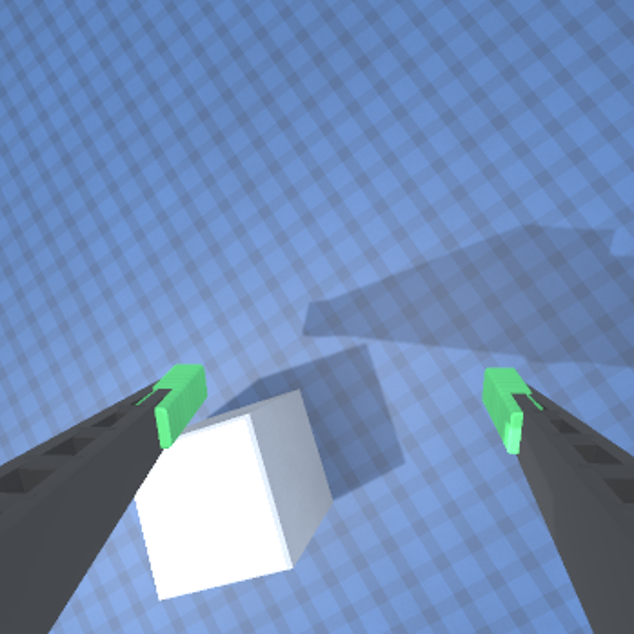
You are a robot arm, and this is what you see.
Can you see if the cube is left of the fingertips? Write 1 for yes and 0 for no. 1
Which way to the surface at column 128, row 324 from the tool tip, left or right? To reach the surface at column 128, row 324, the hand has to go left.
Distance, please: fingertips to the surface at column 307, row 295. Measured at the fingertips, my distance to the surface at column 307, row 295 is 4.5cm.
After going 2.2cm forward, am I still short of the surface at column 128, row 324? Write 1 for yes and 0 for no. 1
